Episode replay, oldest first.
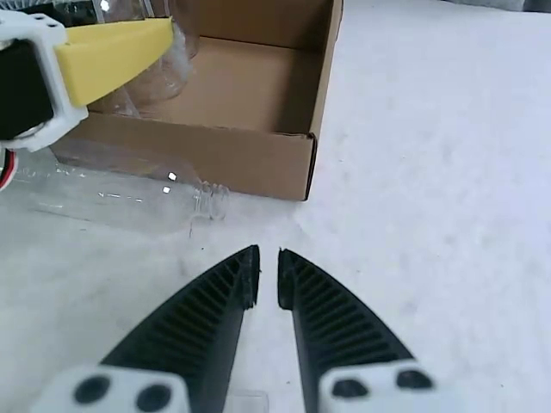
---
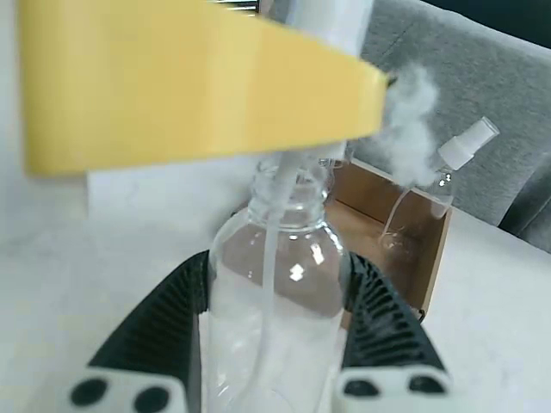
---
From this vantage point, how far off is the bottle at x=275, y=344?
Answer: In this image, the depth of the bottle at x=275, y=344 is roughly 12.4 cm.
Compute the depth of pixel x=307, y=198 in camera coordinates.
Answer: The depth of pixel x=307, y=198 is 11.0 cm.
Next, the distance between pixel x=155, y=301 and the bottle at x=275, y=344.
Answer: distance from pixel x=155, y=301 to the bottle at x=275, y=344 is roughly 4.3 cm
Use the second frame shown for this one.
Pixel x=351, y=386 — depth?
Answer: The image puts pixel x=351, y=386 at a depth of 7.5 cm.
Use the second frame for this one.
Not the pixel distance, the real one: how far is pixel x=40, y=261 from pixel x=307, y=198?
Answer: The distance separating pixel x=40, y=261 and pixel x=307, y=198 is roughly 25.8 cm.
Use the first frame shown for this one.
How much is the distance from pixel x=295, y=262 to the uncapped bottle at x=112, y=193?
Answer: Between pixel x=295, y=262 and the uncapped bottle at x=112, y=193, the distance is 14.5 cm.
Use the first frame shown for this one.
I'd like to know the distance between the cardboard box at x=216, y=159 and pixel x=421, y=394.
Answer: Taking depth into account, the cardboard box at x=216, y=159 and pixel x=421, y=394 are 15.8 cm apart.
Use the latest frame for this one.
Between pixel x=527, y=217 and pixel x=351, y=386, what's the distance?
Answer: A straight line from pixel x=527, y=217 to pixel x=351, y=386 would be 44.5 cm long.
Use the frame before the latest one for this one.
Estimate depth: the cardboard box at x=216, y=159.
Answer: Relative to the camera, the cardboard box at x=216, y=159 sits at a depth of 20.4 cm.
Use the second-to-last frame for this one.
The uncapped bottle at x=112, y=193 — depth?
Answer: The z-distance from the camera to the uncapped bottle at x=112, y=193 is 22.6 cm.
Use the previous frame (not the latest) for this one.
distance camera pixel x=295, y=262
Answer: Pixel x=295, y=262 sits 12.8 cm from the camera.
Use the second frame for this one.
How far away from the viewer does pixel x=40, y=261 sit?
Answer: The distance between the lens and pixel x=40, y=261 is 28.5 cm.
